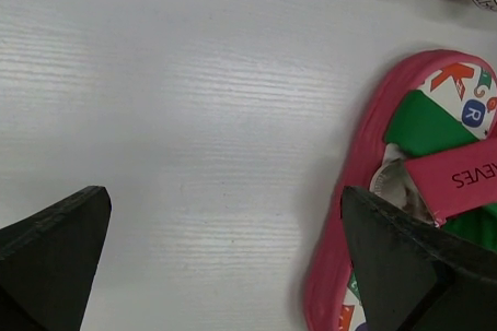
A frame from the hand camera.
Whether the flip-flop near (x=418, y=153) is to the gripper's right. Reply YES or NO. YES
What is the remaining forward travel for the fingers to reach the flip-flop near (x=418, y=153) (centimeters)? about 10.0 centimeters
